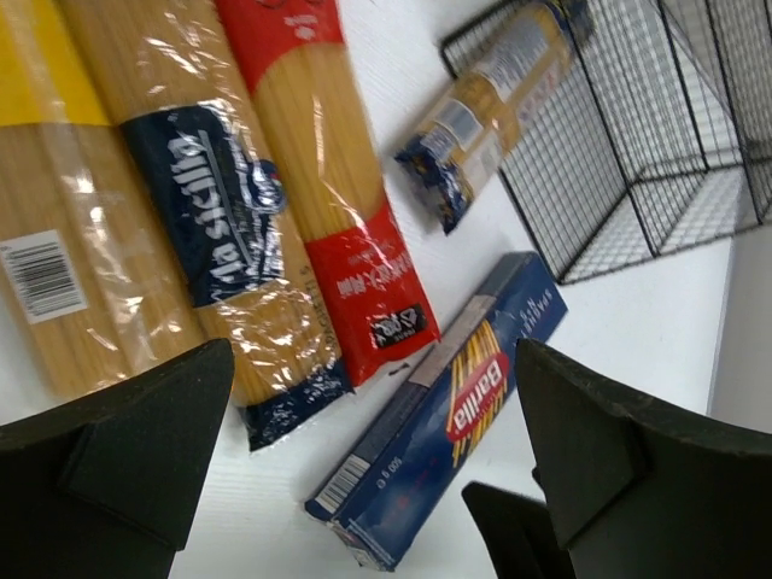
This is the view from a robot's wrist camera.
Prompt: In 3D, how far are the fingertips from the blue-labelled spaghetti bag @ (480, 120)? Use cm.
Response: 27 centimeters.

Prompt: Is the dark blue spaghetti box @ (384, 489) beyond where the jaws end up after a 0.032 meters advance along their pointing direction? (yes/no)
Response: No.

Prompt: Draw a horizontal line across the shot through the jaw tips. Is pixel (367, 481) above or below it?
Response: Below.

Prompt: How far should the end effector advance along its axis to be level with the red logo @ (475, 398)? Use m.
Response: 0.08 meters.

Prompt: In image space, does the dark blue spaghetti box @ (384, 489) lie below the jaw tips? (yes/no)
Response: Yes.

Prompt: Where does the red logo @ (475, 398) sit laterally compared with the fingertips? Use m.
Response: 0.07 meters right.

